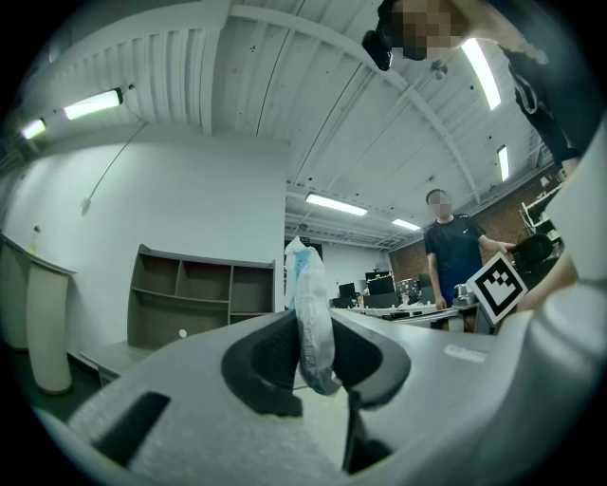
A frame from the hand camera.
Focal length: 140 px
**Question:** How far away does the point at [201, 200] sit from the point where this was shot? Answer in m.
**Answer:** roughly 0.880 m

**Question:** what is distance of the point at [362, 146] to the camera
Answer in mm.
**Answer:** roughly 1564 mm

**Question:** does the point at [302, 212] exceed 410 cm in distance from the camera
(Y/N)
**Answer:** N

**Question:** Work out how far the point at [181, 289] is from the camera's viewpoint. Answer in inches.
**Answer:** roughly 23.9 in

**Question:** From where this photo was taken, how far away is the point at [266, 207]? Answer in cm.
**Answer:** roughly 109.1 cm

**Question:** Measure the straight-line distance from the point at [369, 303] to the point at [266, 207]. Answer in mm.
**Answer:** roughly 2288 mm

